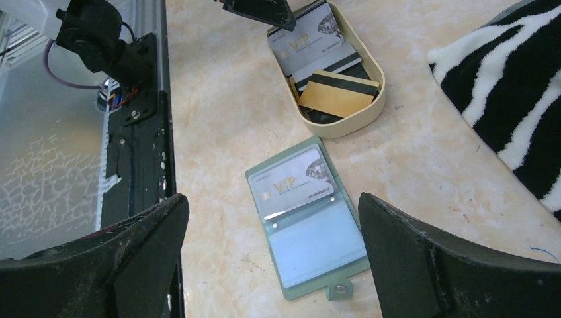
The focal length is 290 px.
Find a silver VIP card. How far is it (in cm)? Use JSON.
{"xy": [293, 182], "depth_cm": 32.6}
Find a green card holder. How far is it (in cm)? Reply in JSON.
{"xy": [332, 281], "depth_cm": 28.2}
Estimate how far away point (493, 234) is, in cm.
25.5
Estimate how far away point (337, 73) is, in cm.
35.7
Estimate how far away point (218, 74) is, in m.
0.46
